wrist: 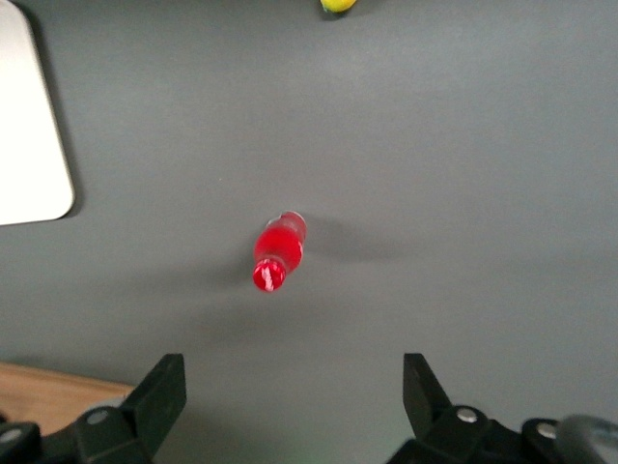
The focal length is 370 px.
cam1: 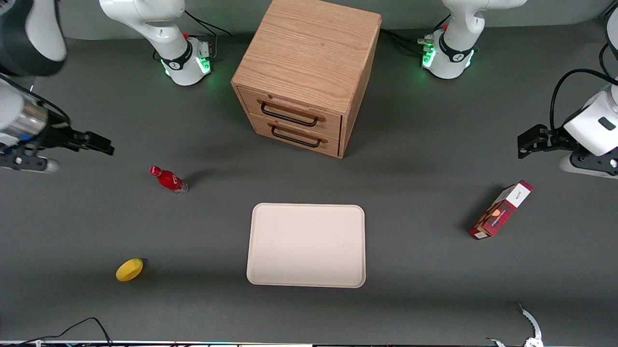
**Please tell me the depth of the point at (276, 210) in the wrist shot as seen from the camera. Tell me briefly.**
0.493m, roughly.

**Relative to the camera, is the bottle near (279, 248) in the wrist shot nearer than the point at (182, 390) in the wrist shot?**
No

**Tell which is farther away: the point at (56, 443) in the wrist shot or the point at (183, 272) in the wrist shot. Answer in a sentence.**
The point at (183, 272) in the wrist shot is the more distant one.

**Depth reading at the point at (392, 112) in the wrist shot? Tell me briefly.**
Estimated at 0.464m.

